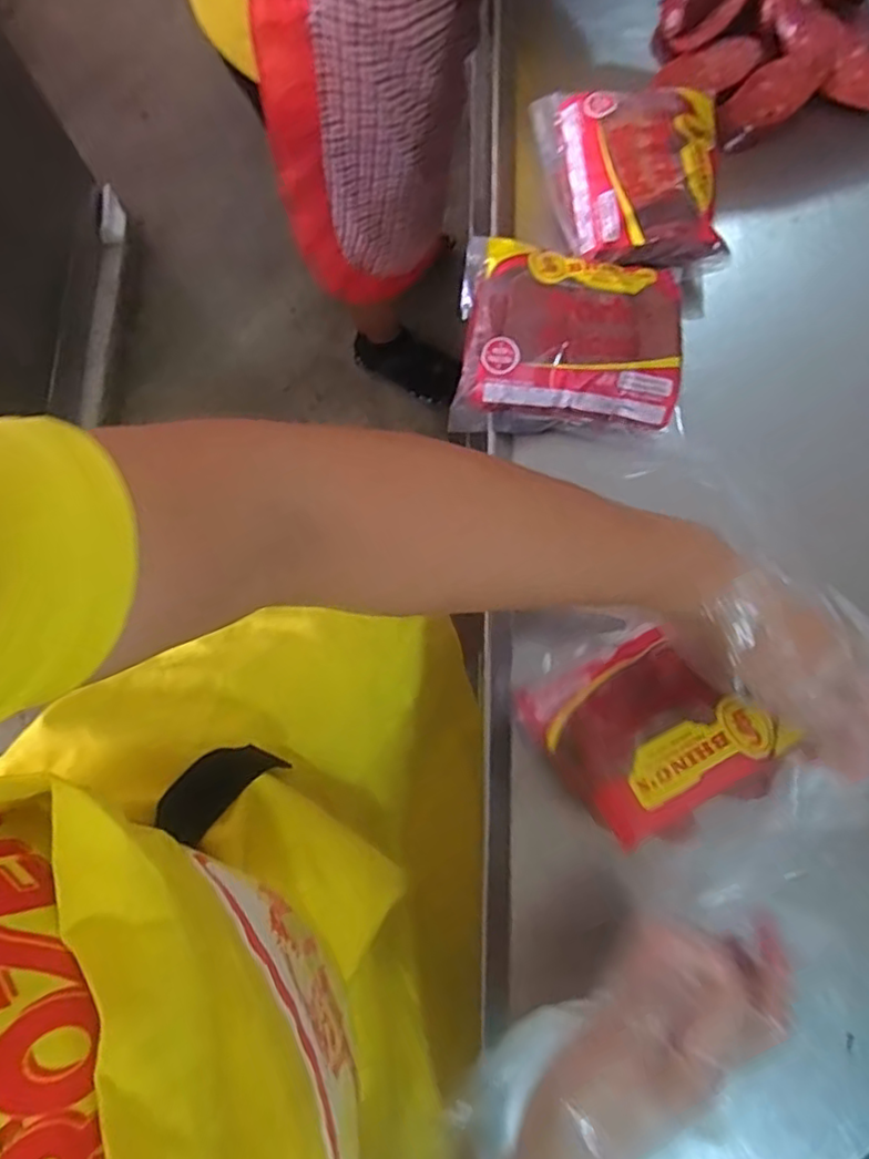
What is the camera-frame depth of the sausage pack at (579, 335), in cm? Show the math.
Edges: (464, 335), (681, 335)
Real size across the view ≈ 13.3 cm
Size in the image = 681 - 464 = 217 px
Focal length ≈ 700 px
Depth = focal length * real size / size in the image = 700 * 13.3 / 217 = 42.9 cm
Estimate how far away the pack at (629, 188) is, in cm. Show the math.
Edges: (541, 166), (716, 166)
Real size across the view ≈ 11.5 cm
Size in the image = 716 - 541 = 175 px
Depth = focal length * real size / size in the image = 700 * 11.5 / 175 = 46.0 cm
